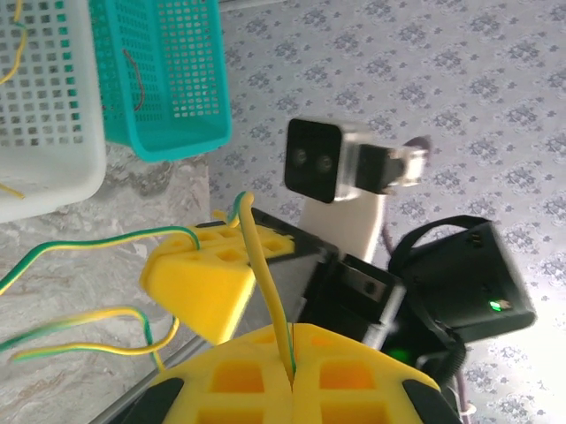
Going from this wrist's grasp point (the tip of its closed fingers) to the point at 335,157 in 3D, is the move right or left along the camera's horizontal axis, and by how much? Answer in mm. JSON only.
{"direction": "right", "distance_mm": 23}

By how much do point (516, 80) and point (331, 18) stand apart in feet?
1.252

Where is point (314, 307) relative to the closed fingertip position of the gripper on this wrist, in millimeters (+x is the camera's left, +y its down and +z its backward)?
(-12, 13, -81)

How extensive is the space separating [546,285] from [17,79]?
861mm

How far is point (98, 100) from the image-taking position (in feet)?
1.049

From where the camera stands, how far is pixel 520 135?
0.651 meters

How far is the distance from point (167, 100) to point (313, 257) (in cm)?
52.7

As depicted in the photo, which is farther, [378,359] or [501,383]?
[501,383]

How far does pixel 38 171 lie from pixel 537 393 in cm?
89.6

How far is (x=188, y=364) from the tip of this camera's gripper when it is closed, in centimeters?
3.2

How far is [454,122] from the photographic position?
68.0 cm

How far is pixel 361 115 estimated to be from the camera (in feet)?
2.376

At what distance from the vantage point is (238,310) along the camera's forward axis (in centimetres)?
13.0

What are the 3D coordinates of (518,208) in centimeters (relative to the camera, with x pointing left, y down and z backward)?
(-44.6, -0.9, -66.3)

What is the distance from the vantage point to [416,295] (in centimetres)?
21.8

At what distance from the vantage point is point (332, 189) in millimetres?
177

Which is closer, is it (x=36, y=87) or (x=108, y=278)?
(x=36, y=87)

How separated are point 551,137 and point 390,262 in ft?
1.995

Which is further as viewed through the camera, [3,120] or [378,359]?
[3,120]

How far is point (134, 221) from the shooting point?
1.713ft

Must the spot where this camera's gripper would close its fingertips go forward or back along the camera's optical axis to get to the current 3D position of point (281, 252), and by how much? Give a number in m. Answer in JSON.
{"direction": "forward", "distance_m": 0.057}

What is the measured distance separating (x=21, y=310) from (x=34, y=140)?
178 millimetres

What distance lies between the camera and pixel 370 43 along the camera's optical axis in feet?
2.317

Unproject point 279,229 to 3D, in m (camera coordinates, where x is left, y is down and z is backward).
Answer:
(0.004, 0.009, -0.192)

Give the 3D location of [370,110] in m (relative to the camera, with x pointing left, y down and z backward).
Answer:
(-0.172, -0.211, -0.719)

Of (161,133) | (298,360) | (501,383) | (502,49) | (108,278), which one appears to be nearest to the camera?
(298,360)

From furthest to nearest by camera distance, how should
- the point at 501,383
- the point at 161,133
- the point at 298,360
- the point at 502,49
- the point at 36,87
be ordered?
the point at 501,383 → the point at 502,49 → the point at 161,133 → the point at 36,87 → the point at 298,360
